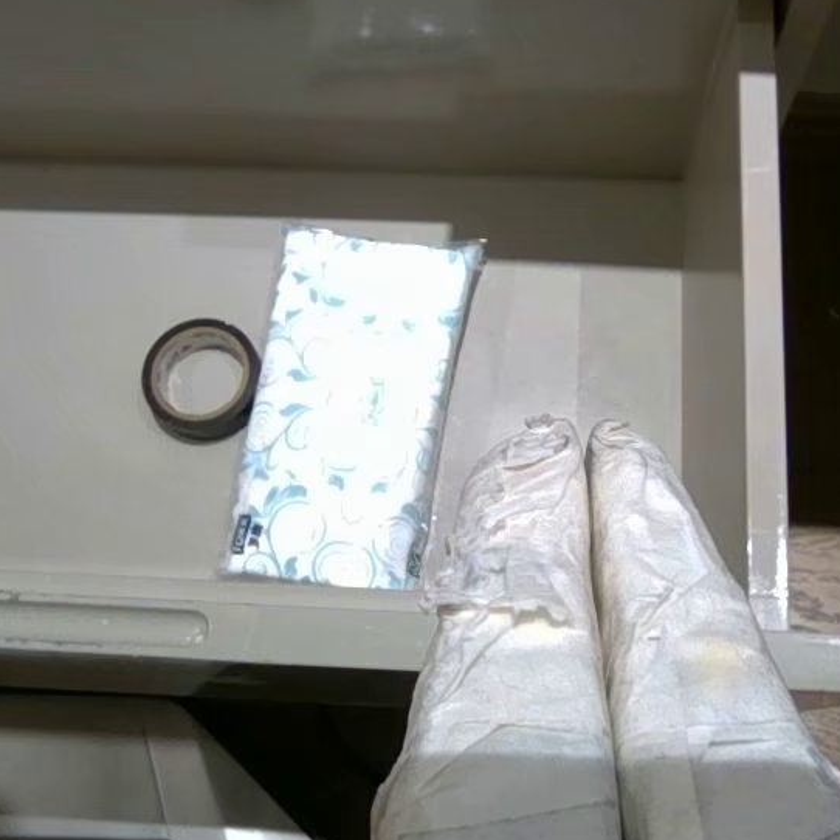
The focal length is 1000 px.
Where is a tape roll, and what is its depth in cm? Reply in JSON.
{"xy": [197, 337], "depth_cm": 55.2}
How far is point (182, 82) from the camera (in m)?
0.507
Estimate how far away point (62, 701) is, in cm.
64.1
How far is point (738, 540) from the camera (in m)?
0.388
